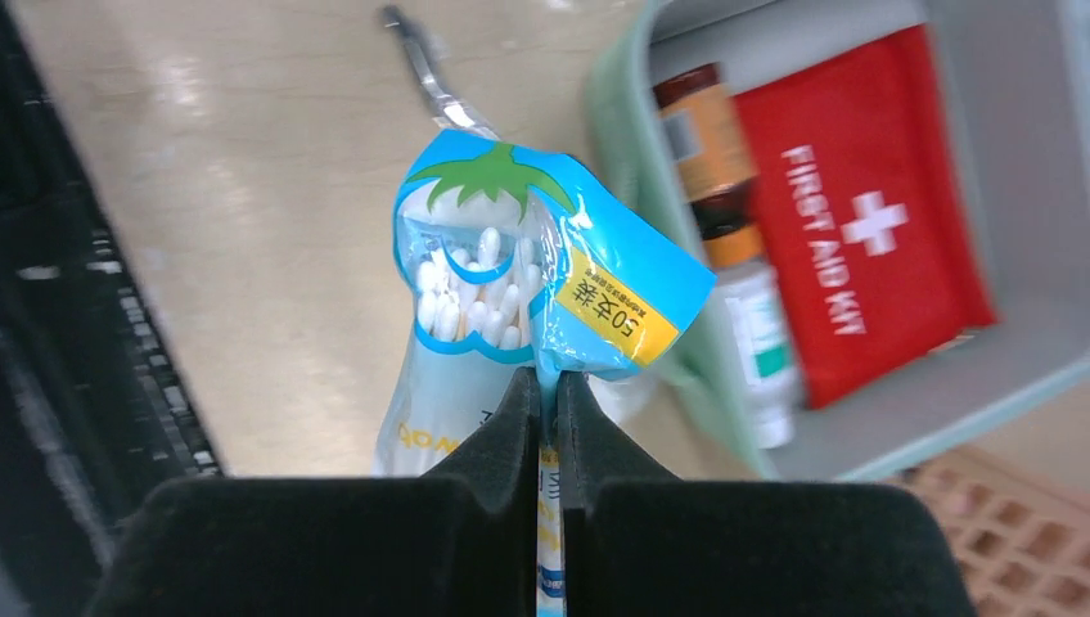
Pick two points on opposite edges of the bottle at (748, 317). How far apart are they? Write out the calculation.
True span ≈ 12.8 cm
Opposite edges: (726, 224), (780, 447)
Span in pixels = sqrt((780 - 726)^2 + (447 - 224)^2) = 229 px
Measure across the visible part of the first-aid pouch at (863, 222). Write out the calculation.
True span ≈ 18.4 cm
Opposite edges: (825, 62), (898, 366)
Span in pixels = sqrt((898 - 825)^2 + (366 - 62)^2) = 313 px
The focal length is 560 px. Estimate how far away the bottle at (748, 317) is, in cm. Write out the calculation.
Depth = focal length * true span / span in pixels = 560 * 12.8 / 229 = 31.3 cm
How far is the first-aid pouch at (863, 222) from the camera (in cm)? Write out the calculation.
Depth = focal length * true span / span in pixels = 560 * 18.4 / 313 = 32.9 cm
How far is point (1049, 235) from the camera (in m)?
0.318
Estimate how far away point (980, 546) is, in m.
0.293
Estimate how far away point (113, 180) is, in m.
0.275
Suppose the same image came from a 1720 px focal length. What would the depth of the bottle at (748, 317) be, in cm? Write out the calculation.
Depth = focal length * true span / span in pixels = 1720 * 12.8 / 229 = 96.1 cm
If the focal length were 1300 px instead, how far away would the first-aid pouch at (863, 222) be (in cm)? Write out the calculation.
Depth = focal length * true span / span in pixels = 1300 * 18.4 / 313 = 76.4 cm
